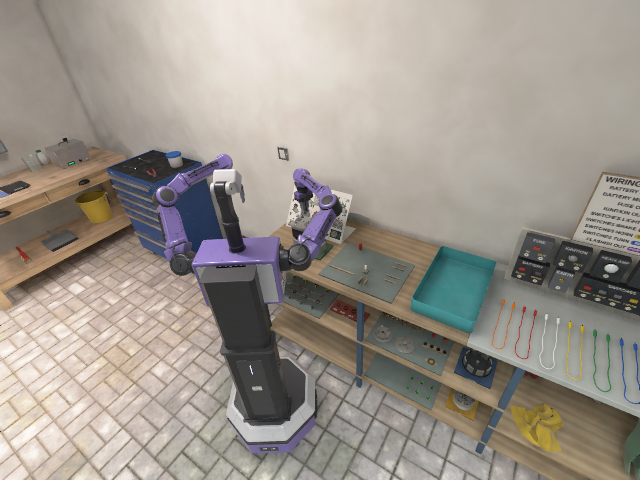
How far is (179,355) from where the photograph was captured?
2.401 m

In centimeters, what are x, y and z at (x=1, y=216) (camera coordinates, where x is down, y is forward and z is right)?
(-18.8, 265.9, -255.3)

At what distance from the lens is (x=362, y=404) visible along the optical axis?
6.681 ft

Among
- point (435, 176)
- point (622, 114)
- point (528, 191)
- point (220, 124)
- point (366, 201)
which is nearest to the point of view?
point (622, 114)

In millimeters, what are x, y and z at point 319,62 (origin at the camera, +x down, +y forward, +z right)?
(-943, 1763, -3)

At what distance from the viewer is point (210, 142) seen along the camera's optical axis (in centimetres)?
261.3

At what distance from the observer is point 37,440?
1.975 meters

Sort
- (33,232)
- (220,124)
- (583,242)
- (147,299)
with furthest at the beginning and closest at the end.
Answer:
(33,232)
(147,299)
(220,124)
(583,242)

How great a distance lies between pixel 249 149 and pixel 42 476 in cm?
227.8

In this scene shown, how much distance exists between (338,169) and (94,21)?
2356 millimetres

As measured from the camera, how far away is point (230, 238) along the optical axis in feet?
4.227

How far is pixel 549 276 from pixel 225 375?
1.997m

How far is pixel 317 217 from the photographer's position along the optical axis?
147.0cm

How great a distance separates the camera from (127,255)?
134.84 inches

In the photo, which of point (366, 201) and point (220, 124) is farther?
point (220, 124)

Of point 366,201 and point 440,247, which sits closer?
point 440,247

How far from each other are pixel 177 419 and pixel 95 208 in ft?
7.991

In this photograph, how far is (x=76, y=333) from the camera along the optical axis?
262.9 centimetres

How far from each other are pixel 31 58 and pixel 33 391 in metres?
2.831

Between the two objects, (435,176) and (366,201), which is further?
(366,201)

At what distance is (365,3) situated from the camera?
1494 mm

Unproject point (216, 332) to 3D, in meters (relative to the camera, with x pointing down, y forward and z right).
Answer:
(0.711, 2.550, -0.796)

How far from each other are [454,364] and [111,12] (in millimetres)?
3308
